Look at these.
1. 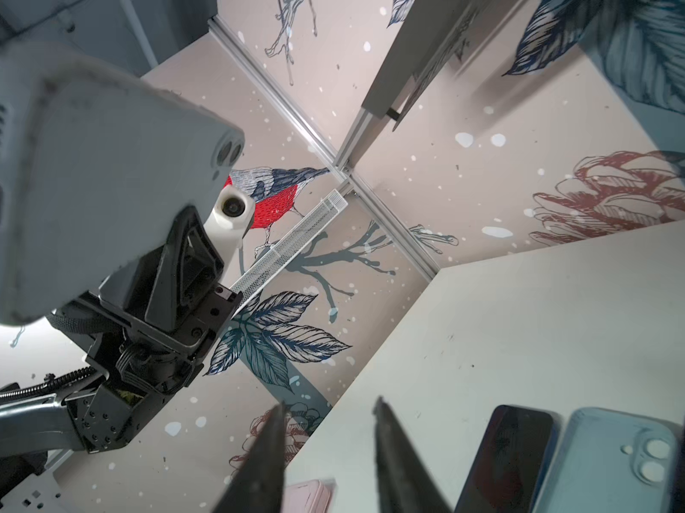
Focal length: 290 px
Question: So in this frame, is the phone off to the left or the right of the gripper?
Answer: Right.

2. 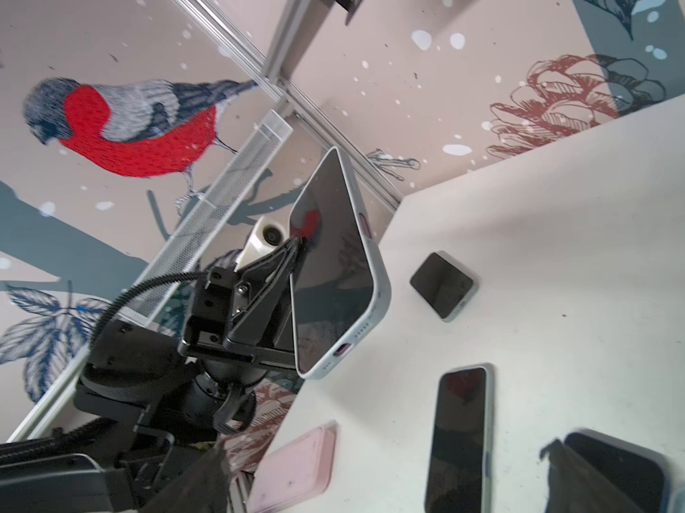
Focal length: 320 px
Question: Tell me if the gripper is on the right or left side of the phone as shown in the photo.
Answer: Left.

